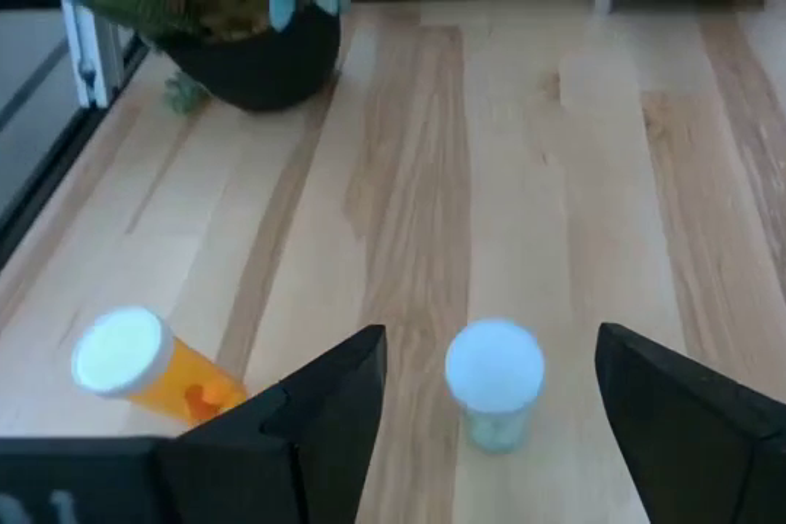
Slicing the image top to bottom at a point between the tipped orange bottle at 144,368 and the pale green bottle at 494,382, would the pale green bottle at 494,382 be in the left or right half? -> Right
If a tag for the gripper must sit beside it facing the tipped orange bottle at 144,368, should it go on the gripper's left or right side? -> Left
